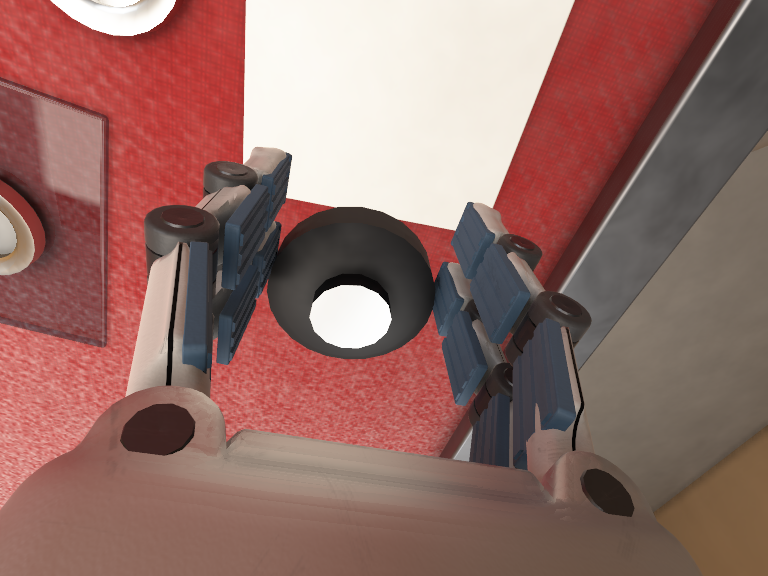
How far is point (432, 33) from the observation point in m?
0.283

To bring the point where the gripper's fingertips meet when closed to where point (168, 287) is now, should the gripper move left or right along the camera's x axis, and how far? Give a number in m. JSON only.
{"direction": "left", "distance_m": 0.033}

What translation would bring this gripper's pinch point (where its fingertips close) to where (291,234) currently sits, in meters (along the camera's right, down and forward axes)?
(-0.031, -0.009, 0.011)

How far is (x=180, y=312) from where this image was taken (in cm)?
6.6

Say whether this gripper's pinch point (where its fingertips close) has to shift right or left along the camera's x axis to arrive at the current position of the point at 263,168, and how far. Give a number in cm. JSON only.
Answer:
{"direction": "left", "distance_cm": 3.1}

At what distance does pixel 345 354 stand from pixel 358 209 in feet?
0.211

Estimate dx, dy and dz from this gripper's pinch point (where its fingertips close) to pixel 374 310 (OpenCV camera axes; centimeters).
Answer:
(0.2, 2.1, 0.6)

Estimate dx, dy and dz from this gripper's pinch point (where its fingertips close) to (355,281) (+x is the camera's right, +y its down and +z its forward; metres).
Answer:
(-0.005, 0.010, 0.002)

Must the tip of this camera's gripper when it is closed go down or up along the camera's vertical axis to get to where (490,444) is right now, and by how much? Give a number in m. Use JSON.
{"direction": "down", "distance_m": 0.052}

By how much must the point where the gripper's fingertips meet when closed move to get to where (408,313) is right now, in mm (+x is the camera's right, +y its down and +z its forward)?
(16, 23, 18)

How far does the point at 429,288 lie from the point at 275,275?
62 mm

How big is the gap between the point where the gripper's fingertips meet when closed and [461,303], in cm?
4.0

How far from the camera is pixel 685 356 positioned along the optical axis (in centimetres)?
154.0

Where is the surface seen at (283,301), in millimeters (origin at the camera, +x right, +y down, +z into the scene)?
(-40, 5, 161)

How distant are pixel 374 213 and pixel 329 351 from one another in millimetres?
64

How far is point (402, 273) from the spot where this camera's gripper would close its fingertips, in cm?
1.6

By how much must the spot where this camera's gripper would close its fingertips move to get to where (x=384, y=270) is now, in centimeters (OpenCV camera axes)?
(0.6, 0.6, 0.6)

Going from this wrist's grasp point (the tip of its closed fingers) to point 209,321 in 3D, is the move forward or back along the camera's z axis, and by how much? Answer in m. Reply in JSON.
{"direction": "back", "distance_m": 0.079}

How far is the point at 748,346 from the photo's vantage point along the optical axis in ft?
4.970

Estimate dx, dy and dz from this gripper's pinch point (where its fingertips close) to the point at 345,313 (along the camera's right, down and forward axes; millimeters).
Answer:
(-9, 22, 7)
